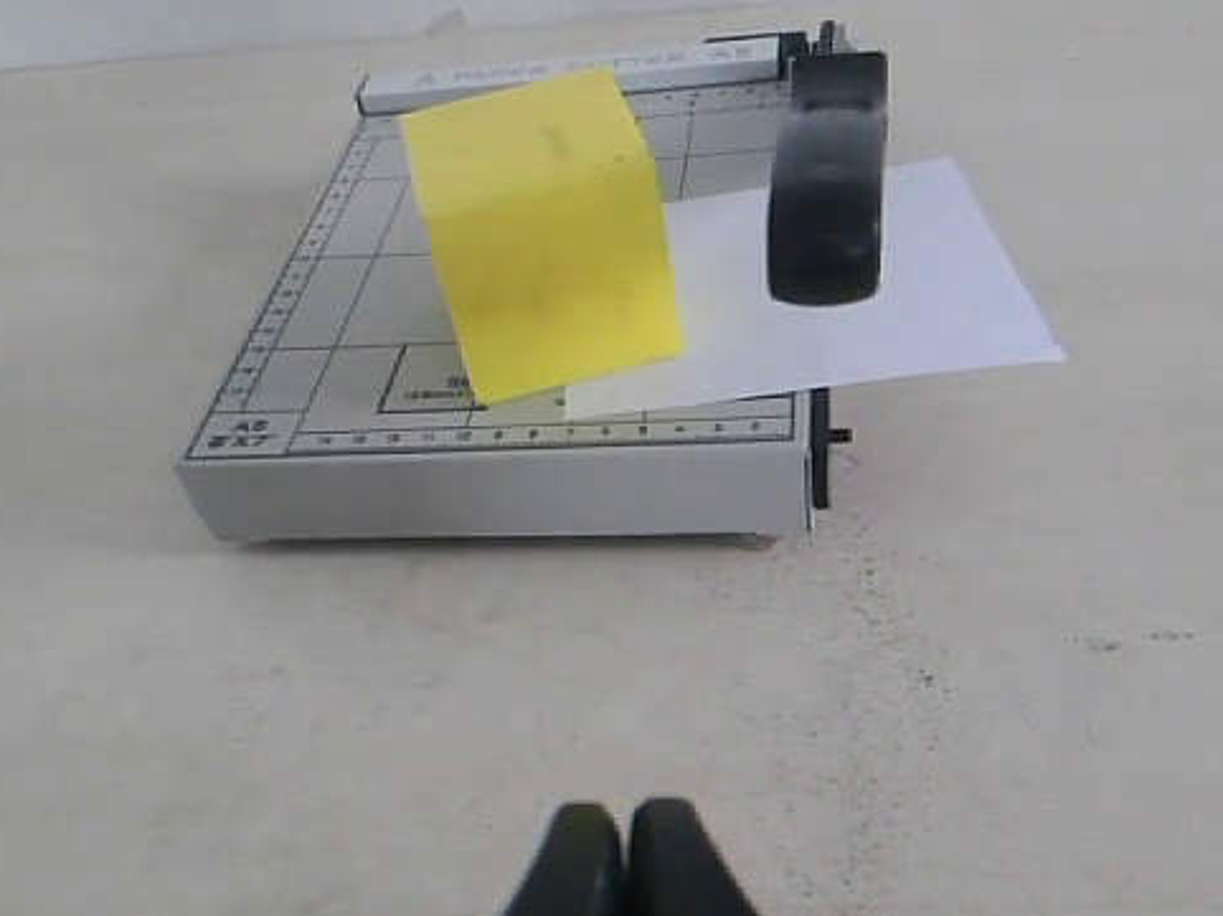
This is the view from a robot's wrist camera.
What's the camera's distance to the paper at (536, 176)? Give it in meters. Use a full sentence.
The camera sees the paper at (536, 176) at a depth of 0.313 m.
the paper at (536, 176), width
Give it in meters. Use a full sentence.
The true width of the paper at (536, 176) is 0.060 m.
